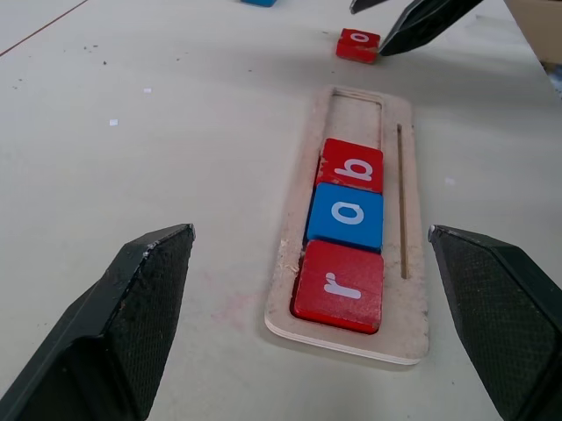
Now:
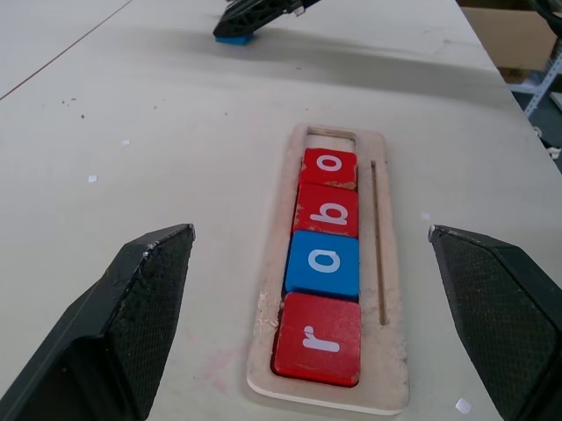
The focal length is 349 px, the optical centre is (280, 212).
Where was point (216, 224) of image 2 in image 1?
[237, 174]
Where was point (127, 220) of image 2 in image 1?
[148, 164]
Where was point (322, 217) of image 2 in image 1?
[347, 171]
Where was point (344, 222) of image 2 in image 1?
[369, 178]
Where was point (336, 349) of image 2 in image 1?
[358, 296]
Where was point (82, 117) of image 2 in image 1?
[104, 64]
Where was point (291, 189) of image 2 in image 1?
[314, 144]
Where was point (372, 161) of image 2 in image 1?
[399, 125]
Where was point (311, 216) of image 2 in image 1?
[335, 169]
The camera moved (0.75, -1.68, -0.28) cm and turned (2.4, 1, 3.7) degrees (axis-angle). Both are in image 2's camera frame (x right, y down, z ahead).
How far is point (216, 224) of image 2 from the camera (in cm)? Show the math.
Match in image 1: (237, 174)
Lens distortion: small
Without the rotation = (237, 174) rotated by (-2.4, -1, -3.7) degrees = (229, 192)
Disparity in y = 192 - 224 = -32 px
Pixels from centre = 192 - 212 = -20 px
Depth = (focal length * move down - pixels from centre * move ahead) / disparity = (349 * (-1.68) - (-20) * (-0.28)) / (-32) = (-586.32 - 5.6) / (-32) = -591.92 / (-32) = 18.5 cm
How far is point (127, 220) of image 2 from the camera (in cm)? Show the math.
Match in image 1: (148, 164)
Lens distortion: small
Without the rotation = (148, 164) rotated by (-2.4, -1, -3.7) degrees = (139, 187)
Disparity in y = 187 - 220 = -33 px
Pixels from centre = 187 - 212 = -25 px
Depth = (focal length * move down - pixels from centre * move ahead) / disparity = (349 * (-1.68) - (-25) * (-0.28)) / (-33) = (-586.32 - 7) / (-33) = -593.32 / (-33) = 18.0 cm
